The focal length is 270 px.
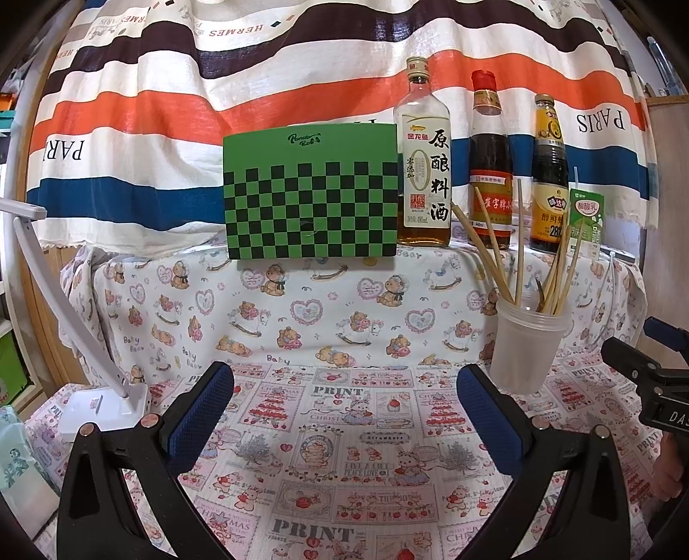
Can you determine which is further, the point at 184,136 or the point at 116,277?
the point at 116,277

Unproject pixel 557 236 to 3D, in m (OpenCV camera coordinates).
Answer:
(0.301, -0.072, 0.277)

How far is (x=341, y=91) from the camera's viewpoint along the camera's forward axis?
300 millimetres

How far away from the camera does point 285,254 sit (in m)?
0.260

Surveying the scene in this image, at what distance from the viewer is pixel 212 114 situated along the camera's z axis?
26.1cm

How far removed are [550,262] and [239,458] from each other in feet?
1.373

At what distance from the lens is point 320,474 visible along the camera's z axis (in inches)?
6.68

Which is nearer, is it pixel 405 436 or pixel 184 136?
pixel 405 436

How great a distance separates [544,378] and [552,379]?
37mm

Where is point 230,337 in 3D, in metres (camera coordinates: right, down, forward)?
(-0.144, 0.063, 0.313)

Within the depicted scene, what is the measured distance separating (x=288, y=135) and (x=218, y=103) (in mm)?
163

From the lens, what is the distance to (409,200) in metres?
0.291

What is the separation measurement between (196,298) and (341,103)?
33.6 centimetres

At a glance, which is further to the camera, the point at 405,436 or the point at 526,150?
the point at 526,150

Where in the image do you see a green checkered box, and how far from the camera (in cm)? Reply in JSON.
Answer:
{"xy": [310, 194], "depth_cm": 23.9}

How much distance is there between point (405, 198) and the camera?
0.957 ft

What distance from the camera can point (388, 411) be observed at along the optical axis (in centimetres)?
24.3

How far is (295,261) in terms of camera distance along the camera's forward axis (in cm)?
28.2
